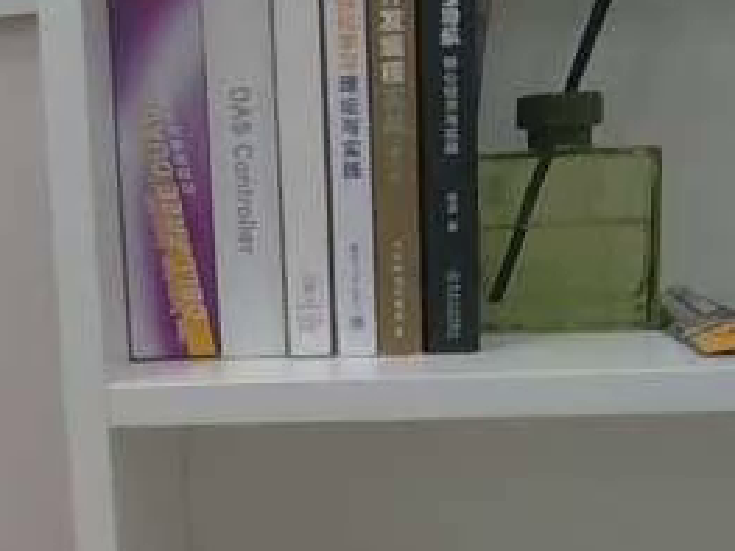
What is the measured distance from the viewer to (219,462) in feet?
2.291

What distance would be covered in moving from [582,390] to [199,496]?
32.4 centimetres

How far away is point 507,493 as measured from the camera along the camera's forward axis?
0.708m

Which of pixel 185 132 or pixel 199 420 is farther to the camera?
pixel 185 132

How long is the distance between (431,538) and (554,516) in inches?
3.05

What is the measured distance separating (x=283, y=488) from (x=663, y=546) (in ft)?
0.785

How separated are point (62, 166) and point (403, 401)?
6.65 inches

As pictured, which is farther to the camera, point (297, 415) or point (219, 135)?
point (219, 135)

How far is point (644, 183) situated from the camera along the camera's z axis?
56.3 centimetres

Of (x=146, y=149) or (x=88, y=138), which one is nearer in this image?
(x=88, y=138)

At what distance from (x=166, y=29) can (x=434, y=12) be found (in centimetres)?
11.8

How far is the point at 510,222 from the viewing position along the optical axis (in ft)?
1.866

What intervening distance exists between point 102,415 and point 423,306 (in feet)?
0.505

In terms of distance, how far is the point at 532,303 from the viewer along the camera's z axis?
1.872ft

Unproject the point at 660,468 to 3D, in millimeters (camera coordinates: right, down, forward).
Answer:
(178, 120, 710)

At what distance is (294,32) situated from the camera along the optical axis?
1.619 feet

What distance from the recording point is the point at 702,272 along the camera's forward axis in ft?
2.297

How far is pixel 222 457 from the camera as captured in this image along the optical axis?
0.698 metres

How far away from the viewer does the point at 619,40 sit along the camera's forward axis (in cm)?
68.6

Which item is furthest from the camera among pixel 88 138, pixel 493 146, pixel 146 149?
pixel 493 146

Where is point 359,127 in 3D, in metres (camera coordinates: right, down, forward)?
(-0.005, -0.065, 0.497)

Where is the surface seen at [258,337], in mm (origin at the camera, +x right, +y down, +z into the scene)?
(-51, 29, 508)

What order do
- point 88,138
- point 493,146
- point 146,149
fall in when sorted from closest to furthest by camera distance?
point 88,138, point 146,149, point 493,146
